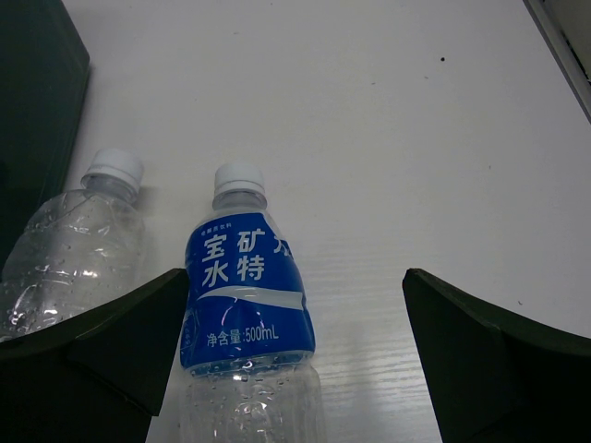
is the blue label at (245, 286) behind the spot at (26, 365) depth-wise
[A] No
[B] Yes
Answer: [B] Yes
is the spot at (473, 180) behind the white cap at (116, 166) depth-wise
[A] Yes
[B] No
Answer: [A] Yes
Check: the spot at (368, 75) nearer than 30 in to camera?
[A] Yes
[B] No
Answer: [A] Yes
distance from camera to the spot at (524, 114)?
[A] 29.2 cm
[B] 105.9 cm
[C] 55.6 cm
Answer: [A] 29.2 cm
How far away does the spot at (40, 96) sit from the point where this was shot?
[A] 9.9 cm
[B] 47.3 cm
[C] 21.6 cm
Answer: [C] 21.6 cm
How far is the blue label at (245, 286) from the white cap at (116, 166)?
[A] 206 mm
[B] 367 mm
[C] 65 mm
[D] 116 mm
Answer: [D] 116 mm
